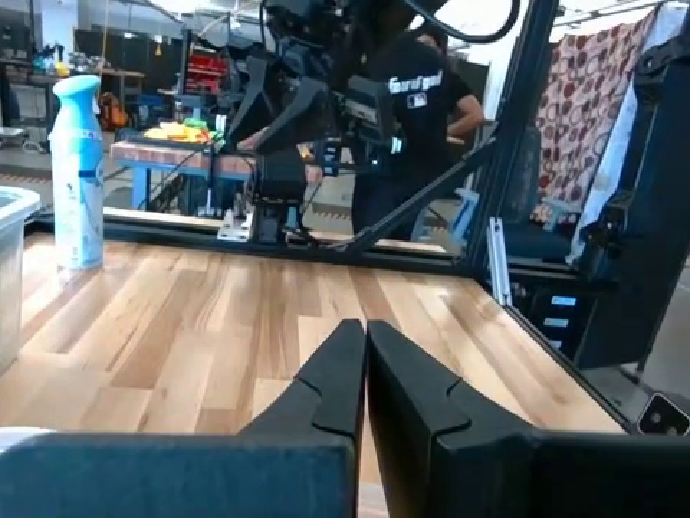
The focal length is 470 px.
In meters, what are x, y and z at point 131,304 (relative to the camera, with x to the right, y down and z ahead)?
(-0.254, 0.054, 0.542)

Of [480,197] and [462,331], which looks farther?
[480,197]

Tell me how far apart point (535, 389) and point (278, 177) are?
462 millimetres

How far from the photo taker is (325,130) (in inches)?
16.56

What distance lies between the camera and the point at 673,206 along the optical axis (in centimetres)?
86.0

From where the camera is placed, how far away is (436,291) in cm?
74.2

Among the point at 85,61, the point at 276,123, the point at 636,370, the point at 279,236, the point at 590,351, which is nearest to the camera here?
the point at 276,123

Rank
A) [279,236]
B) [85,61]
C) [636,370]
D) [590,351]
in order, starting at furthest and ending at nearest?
[85,61], [636,370], [590,351], [279,236]

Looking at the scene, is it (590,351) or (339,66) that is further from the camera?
(590,351)

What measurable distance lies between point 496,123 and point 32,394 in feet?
2.398

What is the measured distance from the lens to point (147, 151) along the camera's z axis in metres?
1.676

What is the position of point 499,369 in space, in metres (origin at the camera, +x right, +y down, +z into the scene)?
(0.176, 0.126, 0.538)

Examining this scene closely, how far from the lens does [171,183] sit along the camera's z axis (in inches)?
76.99

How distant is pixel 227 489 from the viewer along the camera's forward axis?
35 mm

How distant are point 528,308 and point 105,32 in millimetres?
4772

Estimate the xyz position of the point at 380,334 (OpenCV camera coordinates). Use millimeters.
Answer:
(7, 15, 96)

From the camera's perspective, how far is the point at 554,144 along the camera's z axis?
126.63 inches

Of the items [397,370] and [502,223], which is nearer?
[397,370]

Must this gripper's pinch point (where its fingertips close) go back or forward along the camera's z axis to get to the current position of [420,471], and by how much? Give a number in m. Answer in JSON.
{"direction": "back", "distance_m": 0.045}

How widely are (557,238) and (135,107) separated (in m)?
3.895

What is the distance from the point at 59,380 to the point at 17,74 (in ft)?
17.087

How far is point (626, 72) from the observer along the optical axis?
257.6cm

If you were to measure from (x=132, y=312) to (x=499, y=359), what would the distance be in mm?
433

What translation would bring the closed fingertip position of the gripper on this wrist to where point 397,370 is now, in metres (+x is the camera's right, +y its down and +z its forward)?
(0.003, -0.001, -0.032)

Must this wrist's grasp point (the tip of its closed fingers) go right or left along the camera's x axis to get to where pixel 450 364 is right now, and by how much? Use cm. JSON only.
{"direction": "right", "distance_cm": 11.4}

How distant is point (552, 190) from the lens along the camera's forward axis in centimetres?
314.0

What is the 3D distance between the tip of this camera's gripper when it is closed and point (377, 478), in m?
0.282
